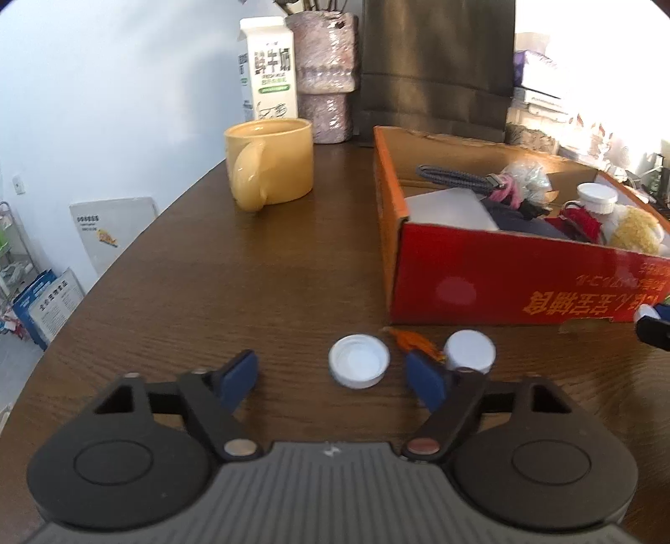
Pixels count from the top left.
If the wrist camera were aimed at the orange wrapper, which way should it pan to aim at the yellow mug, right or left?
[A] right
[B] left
B
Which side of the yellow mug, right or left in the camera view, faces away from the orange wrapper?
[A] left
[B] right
A
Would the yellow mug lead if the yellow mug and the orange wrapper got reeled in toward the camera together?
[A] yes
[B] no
B
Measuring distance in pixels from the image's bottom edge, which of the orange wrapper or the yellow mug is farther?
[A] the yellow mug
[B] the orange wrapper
A
